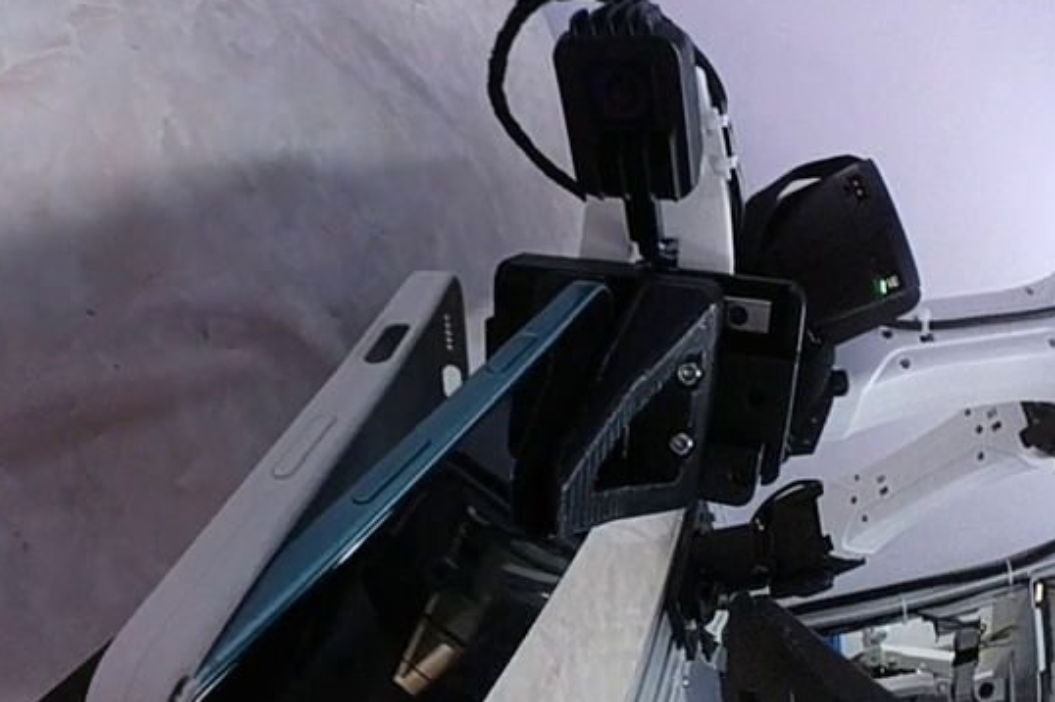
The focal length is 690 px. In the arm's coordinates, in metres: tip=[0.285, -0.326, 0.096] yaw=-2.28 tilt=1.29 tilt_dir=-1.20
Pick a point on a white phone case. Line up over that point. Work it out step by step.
White phone case: pixel (140, 695)
Where the gripper would land: (407, 648)
Gap right in the image ≈ -0.047 m
Gap up in the image ≈ -0.010 m
Image right, in the arm's axes = (cos(yaw), sin(yaw)) = (cos(-2.28), sin(-2.28)) = (-0.651, -0.759)
Image up, in the arm's axes = (-sin(yaw), cos(yaw)) = (0.759, -0.651)
Move = gap right × image right + gap up × image up = -0.047 × (-0.651, -0.759) + (-0.010) × (0.759, -0.651) = (0.023, 0.042) m
Target = tip + move = (0.285, -0.326) + (0.023, 0.042) = (0.308, -0.284) m
Length of the move = √(0.023² + 0.042²) = 0.048 m
Lined up before moving (within 0.02 m)? 0.048 ≥ 0.02, so no
